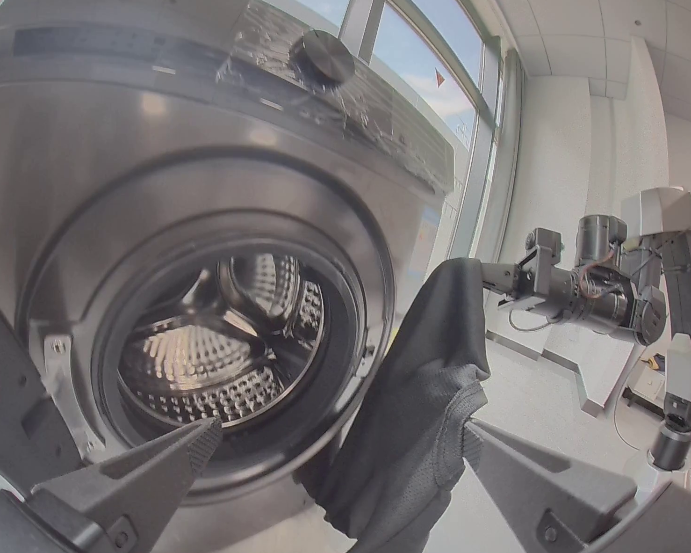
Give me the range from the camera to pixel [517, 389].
About 126.7 cm
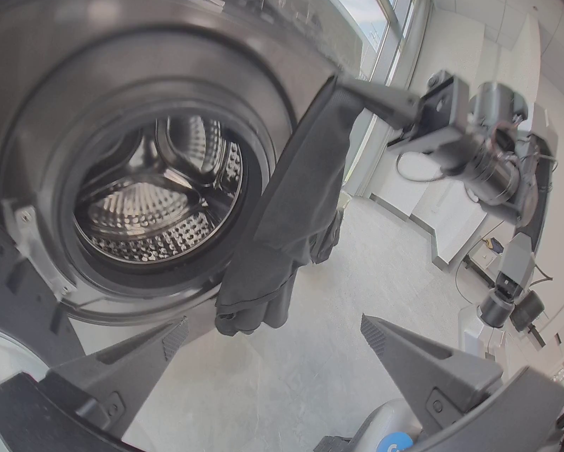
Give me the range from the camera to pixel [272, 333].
About 58.2 cm
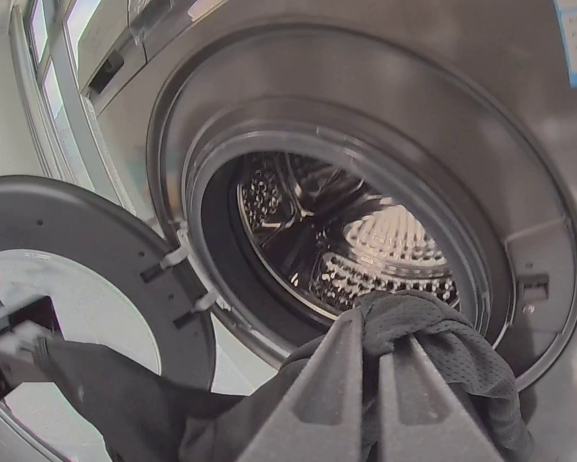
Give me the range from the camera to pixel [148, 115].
About 29.0 cm
